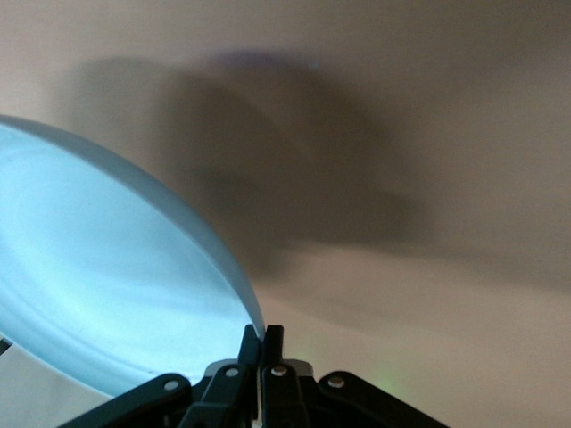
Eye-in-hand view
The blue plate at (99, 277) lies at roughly 18.7 cm from the camera.
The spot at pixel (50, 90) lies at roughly 21.5 cm from the camera.
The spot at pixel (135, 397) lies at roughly 10.2 cm from the camera.
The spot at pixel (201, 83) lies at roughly 16.3 cm from the camera.
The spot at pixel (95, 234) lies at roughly 16.5 cm from the camera.
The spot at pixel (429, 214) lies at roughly 15.9 cm from the camera.
